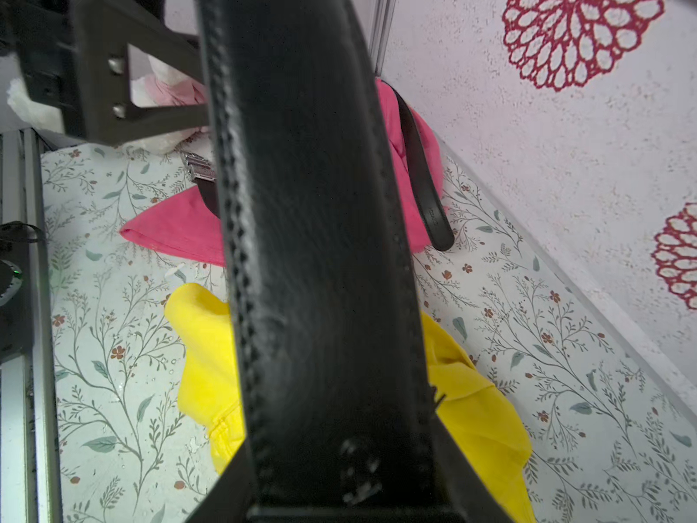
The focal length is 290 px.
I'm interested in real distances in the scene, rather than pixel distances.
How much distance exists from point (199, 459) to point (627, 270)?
64.2cm

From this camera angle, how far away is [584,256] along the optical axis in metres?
0.497

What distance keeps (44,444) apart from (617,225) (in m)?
0.786

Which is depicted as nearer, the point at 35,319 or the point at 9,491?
the point at 9,491

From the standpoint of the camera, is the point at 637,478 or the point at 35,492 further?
the point at 637,478

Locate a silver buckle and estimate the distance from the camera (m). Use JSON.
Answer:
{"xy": [199, 167], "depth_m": 0.499}

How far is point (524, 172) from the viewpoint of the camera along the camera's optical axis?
53.7cm

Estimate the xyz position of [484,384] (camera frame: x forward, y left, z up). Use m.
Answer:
(0.359, -0.166, -0.140)

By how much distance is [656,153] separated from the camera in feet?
1.237

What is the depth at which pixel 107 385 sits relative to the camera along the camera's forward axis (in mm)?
354

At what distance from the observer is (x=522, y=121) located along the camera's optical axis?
20.03 inches

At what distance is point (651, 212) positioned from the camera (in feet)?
1.324

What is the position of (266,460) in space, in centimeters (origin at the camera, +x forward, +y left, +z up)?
(5.1, 1.4, -3.2)

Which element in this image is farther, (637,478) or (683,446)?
(683,446)

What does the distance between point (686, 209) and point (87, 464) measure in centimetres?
76.5

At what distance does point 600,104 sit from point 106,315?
28.92 inches

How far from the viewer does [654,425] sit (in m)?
0.398

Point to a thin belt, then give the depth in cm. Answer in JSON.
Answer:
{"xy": [421, 182], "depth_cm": 46.6}

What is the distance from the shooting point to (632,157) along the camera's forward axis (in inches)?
15.73
